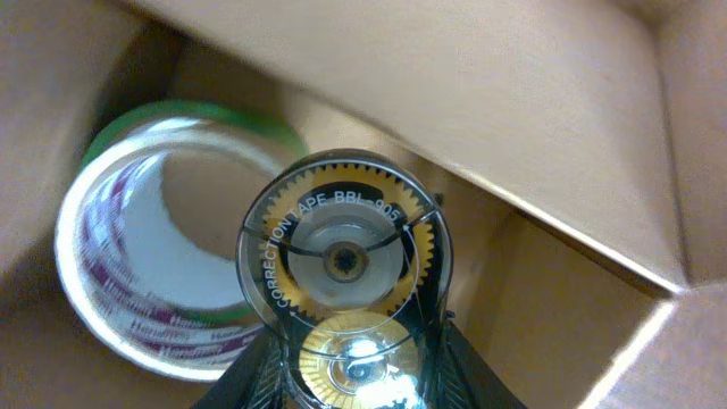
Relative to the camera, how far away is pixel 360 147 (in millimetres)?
189

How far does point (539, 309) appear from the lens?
14.4 centimetres

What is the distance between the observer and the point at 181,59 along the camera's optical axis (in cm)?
17.8

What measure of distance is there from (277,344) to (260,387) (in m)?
0.013

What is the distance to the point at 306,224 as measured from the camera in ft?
0.270

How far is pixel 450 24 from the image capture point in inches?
4.59

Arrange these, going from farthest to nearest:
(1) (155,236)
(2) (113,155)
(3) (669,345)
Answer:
(3) (669,345), (1) (155,236), (2) (113,155)

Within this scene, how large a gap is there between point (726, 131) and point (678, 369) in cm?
18.0

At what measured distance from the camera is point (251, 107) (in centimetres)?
18.4

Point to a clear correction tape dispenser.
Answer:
(340, 273)

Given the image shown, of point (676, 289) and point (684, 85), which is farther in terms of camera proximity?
point (684, 85)

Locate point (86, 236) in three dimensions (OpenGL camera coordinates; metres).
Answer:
(-0.095, -0.012, -0.127)

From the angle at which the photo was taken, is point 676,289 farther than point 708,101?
No

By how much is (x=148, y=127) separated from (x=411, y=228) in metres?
0.098

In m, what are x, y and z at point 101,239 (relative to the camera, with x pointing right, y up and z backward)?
(-0.095, -0.013, -0.135)

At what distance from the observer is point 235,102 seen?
183 mm

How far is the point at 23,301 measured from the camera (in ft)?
0.507

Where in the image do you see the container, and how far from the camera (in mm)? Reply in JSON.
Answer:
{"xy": [545, 114], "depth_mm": 113}

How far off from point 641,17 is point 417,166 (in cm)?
12.3
